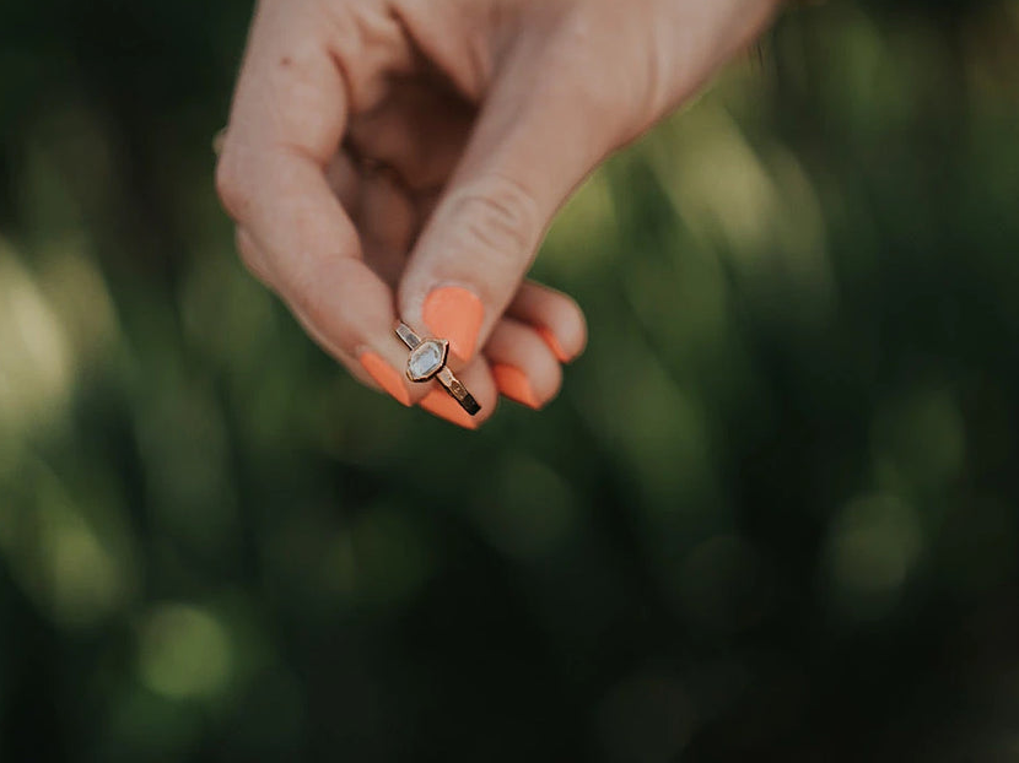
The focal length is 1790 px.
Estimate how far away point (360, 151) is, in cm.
36.5
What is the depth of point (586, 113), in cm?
33.3
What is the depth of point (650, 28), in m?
0.362
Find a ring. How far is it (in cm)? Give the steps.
Location: (433, 366)
Endpoints: (397, 325), (476, 412)
Size in the image = sqrt((476 - 397)^2 + (412 - 325)^2) = 118 px
True size ≈ 1.9 cm
Depth = focal length * true size / size in the image = 1790 * 1.9 / 118 = 28.8 cm
